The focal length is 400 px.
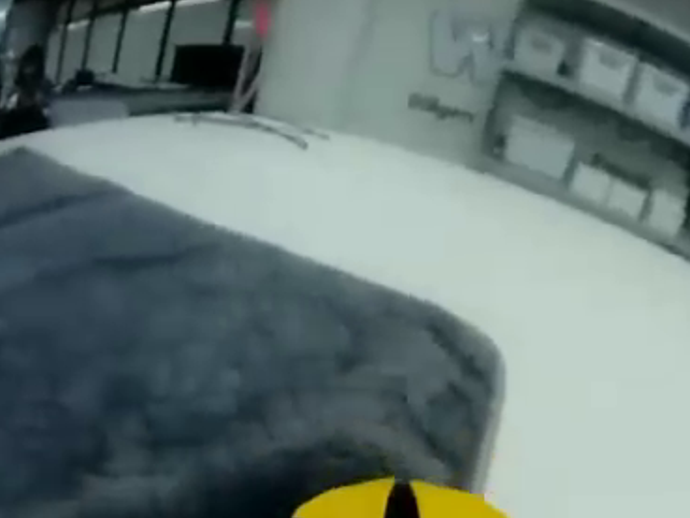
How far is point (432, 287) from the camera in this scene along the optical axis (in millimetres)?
279

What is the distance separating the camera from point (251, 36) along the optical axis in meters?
2.57

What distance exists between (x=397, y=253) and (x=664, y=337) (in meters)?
0.28

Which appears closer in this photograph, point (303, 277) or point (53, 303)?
point (53, 303)

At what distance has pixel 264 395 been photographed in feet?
0.48

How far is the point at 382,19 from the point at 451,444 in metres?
2.94

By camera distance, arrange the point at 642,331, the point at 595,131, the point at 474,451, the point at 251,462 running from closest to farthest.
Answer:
the point at 251,462 < the point at 474,451 < the point at 642,331 < the point at 595,131

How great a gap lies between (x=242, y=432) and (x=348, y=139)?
3.144 feet

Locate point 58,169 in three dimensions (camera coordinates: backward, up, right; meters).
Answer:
(-0.387, 0.119, -0.352)

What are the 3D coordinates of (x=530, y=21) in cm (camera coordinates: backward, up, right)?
(-205.6, 159.6, 113.8)

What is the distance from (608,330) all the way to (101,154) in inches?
25.60

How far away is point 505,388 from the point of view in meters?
0.19

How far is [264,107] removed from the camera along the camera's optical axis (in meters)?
2.83

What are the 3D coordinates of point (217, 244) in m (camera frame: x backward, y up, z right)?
(-0.269, 0.012, -0.089)

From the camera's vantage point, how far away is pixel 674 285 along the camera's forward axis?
483mm

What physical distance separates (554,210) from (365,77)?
226.0 centimetres

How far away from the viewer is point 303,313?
0.21 meters

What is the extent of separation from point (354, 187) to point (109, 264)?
0.35 m

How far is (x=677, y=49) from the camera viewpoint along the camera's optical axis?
4.698 feet

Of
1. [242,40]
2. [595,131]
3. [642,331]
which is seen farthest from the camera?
[242,40]

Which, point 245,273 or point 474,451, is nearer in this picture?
point 474,451

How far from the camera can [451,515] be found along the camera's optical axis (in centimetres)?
7.8

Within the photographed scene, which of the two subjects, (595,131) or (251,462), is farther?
(595,131)
